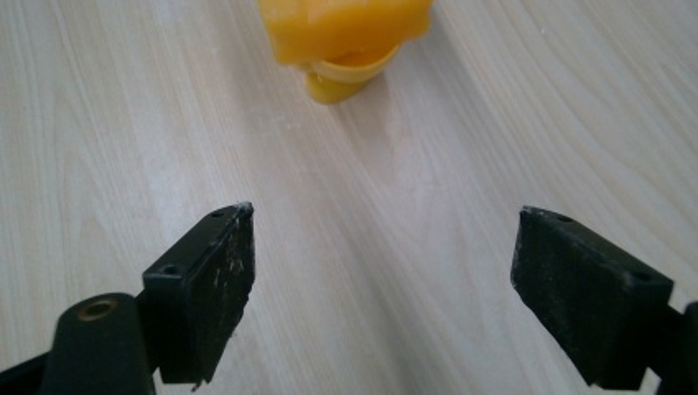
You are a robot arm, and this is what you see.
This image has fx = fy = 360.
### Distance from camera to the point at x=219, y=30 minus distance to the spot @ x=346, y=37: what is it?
8.8 centimetres

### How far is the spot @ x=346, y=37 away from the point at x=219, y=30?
12.9 centimetres

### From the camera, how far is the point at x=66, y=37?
23.1 centimetres

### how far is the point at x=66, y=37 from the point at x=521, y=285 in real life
29.6 centimetres

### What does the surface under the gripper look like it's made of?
It looks like pale wood or a wood-grain laminate.

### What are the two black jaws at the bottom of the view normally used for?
Gripping and picking up objects

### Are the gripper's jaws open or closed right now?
The jaws are open, with a wide gap between them.

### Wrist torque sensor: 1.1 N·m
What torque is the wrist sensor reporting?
1.1 N·m

